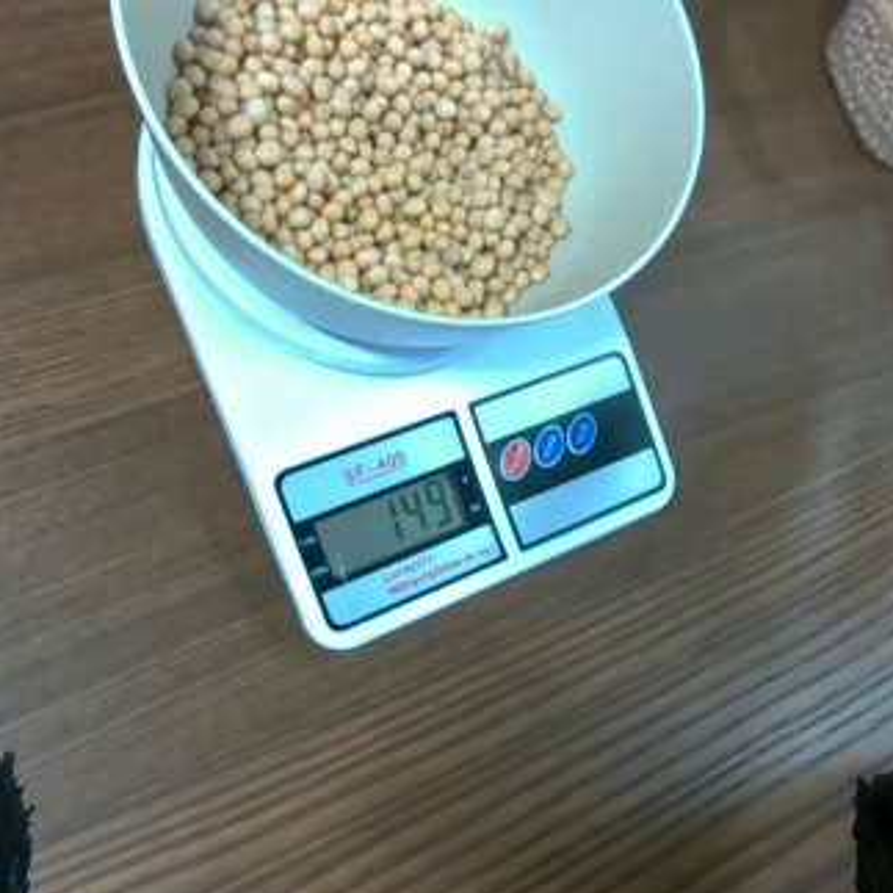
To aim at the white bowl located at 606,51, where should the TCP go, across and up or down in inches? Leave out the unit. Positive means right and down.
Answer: 1.9, -3.0
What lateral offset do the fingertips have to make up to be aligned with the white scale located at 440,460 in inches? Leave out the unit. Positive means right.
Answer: -0.3
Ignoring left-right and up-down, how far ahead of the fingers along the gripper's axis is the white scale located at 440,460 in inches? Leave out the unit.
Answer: 8.4
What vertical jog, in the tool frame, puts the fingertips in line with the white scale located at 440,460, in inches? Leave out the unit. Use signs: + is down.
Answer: 2.0
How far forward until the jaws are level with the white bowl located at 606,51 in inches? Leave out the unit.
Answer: 10.2
